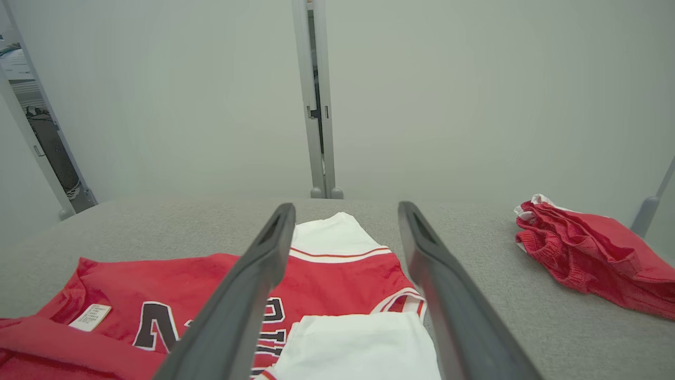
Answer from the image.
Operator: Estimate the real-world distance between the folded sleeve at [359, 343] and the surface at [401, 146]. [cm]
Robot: Roughly 62.5 cm.
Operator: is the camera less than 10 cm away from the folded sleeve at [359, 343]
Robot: no
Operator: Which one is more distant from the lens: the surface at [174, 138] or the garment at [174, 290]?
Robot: The surface at [174, 138].
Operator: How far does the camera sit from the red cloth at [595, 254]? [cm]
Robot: Somewhere near 24.9 cm.
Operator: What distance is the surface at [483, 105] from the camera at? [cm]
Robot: It's 68.4 cm away.
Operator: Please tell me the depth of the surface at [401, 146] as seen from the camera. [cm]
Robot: About 76.6 cm.
